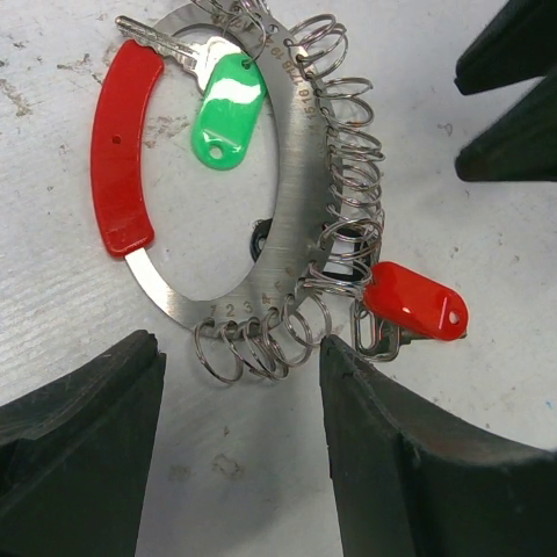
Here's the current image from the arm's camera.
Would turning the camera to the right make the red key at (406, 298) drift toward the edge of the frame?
no
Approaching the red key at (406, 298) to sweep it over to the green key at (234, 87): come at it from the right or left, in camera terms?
right
